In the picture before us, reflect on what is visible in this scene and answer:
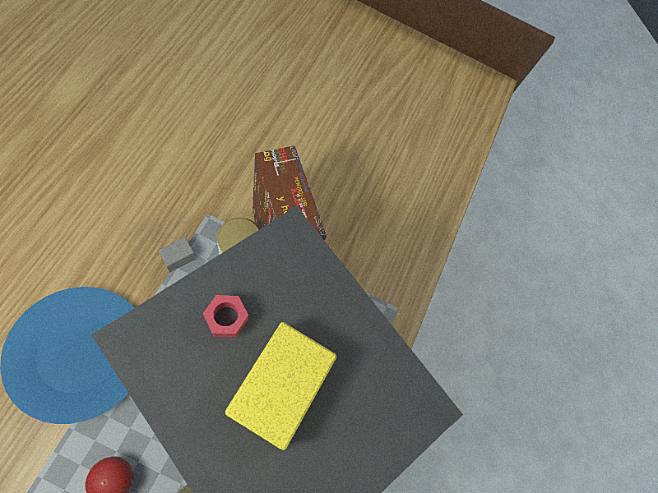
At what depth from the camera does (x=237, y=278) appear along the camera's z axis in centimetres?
50.9

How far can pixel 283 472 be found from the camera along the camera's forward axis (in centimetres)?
44.9

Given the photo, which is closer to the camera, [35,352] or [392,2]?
[35,352]

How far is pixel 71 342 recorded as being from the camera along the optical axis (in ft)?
2.550

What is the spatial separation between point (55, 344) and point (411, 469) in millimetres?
1076

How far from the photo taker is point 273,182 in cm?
70.6

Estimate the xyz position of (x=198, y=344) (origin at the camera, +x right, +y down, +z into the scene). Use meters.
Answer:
(-0.131, 0.099, 0.478)

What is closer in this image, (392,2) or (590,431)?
(392,2)

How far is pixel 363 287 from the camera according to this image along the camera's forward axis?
90.3 centimetres

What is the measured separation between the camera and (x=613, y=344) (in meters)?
1.683

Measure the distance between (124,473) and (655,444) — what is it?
1673 millimetres

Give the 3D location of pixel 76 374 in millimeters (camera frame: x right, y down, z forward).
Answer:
(-404, 205, 761)

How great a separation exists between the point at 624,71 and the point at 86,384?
8.182 feet

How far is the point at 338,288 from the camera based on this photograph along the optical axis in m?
0.524

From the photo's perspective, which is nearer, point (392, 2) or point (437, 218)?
point (437, 218)

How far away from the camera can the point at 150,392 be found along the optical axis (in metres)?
0.455

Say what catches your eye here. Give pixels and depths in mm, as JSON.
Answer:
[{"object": "nut", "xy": [220, 304], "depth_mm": 480}, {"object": "block", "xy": [177, 255], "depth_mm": 826}, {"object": "sponge", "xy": [281, 385], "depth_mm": 441}, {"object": "plate", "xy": [63, 357], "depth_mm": 767}]

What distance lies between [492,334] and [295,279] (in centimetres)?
127.8
